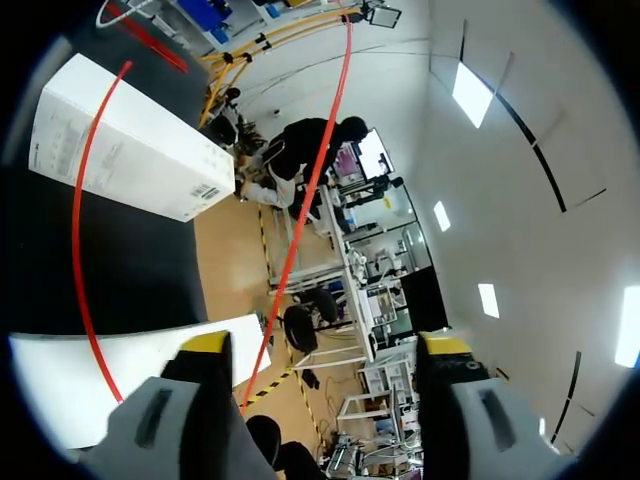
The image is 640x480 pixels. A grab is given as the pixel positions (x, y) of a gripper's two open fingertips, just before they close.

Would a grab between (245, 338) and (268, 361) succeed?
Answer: Yes

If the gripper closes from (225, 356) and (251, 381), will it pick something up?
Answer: No

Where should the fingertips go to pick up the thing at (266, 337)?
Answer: [[249, 339], [267, 356]]

